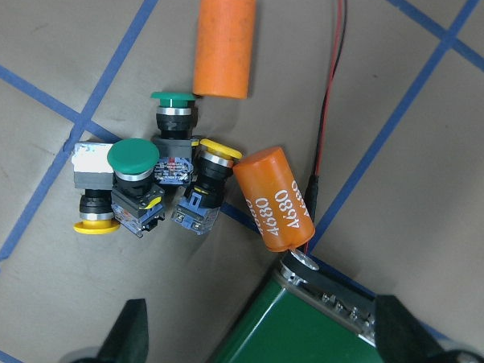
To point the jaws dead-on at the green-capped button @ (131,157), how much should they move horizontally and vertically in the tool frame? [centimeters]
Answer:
Left: 9 cm / up: 5 cm
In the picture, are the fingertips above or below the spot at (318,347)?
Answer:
Above
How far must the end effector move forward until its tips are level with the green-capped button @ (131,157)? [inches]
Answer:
About 5 in
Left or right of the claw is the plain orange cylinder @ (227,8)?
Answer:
Left
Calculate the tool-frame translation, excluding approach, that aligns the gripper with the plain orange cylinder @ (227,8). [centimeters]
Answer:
Left: 1 cm / up: 17 cm
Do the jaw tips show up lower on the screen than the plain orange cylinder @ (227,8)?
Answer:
Yes
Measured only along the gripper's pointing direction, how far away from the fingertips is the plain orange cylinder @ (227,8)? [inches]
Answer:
About 6 in
